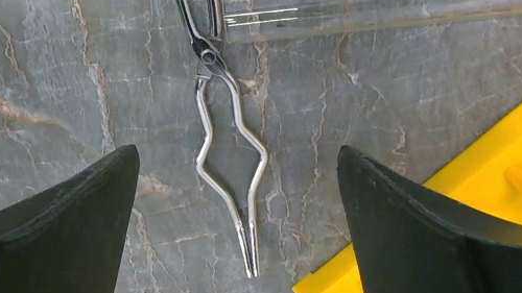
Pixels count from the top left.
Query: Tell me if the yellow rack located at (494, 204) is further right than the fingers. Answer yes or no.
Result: Yes
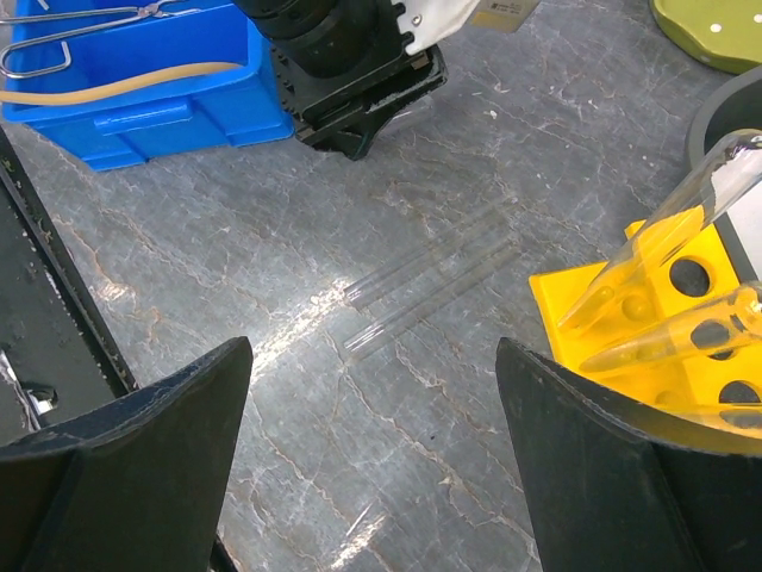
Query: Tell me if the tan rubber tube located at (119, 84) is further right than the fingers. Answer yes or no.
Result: No
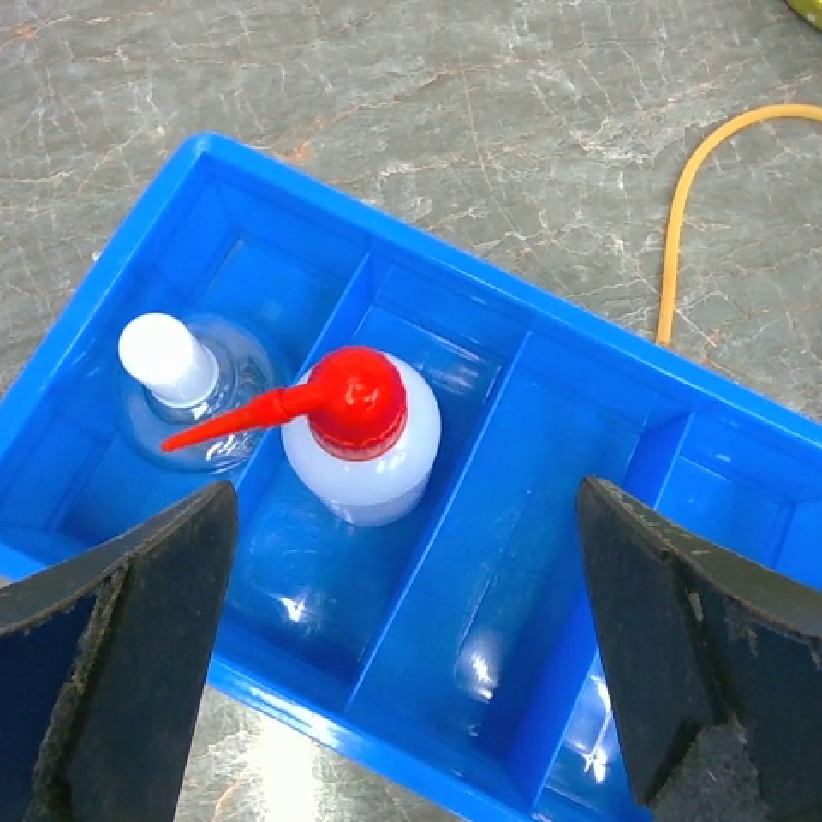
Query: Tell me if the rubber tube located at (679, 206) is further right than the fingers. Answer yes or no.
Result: Yes
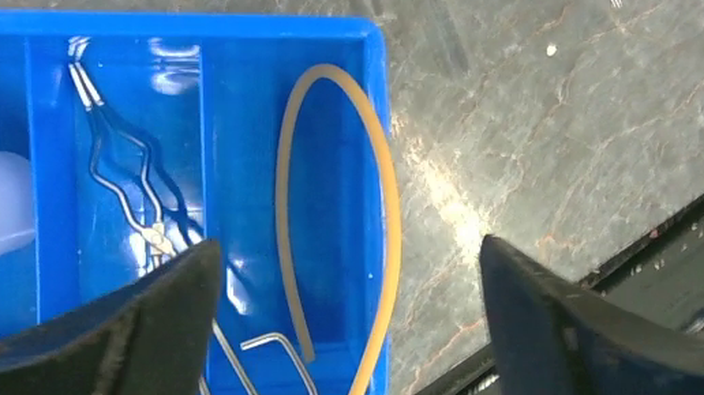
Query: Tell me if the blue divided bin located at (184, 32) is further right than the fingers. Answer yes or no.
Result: No
